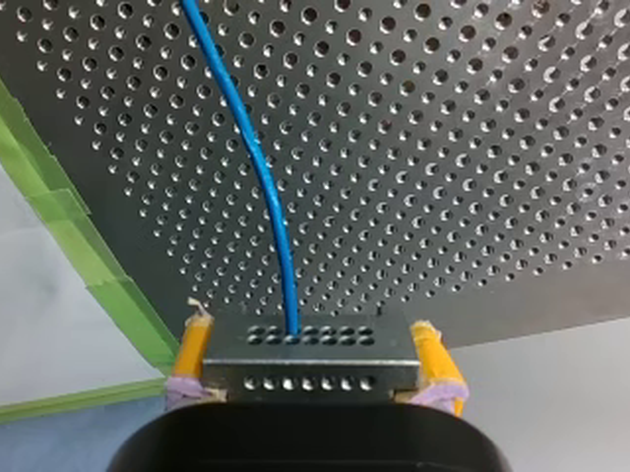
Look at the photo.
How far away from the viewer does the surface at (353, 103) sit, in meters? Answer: 0.371 meters
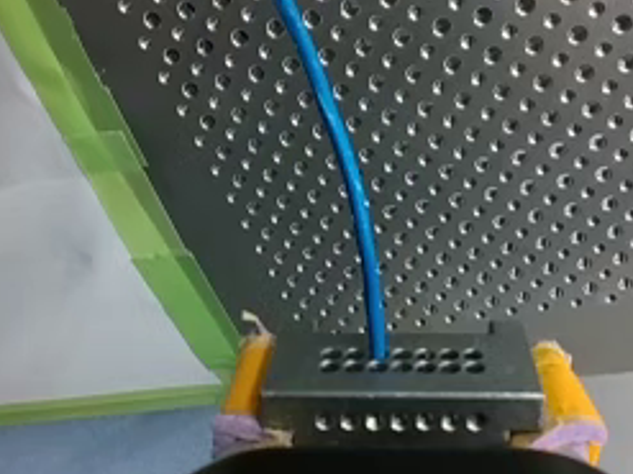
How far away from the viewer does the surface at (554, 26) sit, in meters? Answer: 0.352 meters
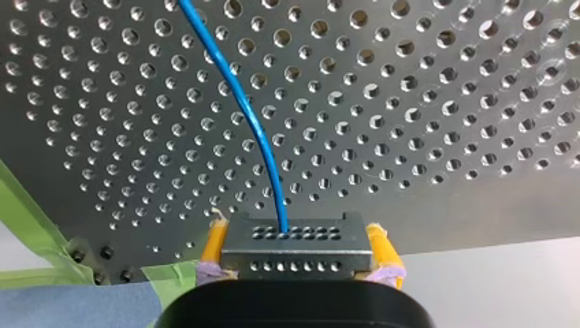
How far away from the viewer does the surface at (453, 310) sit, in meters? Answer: 0.358 meters
